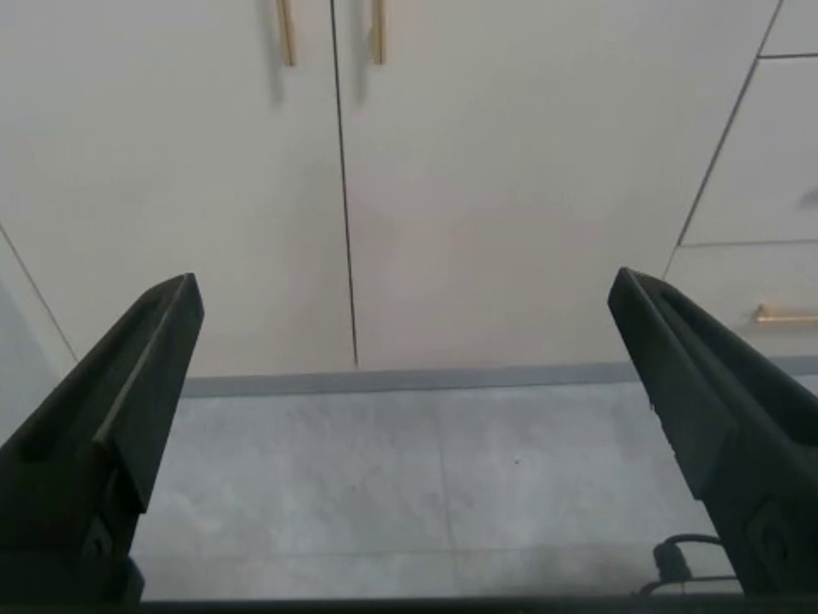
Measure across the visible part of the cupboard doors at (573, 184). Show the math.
Physical span: about 37.7 cm
Endpoints: (348, 184), (699, 184)
Span in pixels = 699 - 348 = 351 px
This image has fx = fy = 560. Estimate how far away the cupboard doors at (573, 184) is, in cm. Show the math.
Distance from the camera = focal length * physical span / span in pixels = 560 * 37.7 / 351 = 60.1 cm
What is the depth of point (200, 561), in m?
0.672
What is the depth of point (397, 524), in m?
0.705
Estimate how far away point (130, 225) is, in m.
0.598
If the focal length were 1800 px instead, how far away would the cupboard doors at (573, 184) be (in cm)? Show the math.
Distance from the camera = focal length * physical span / span in pixels = 1800 * 37.7 / 351 = 193.3 cm
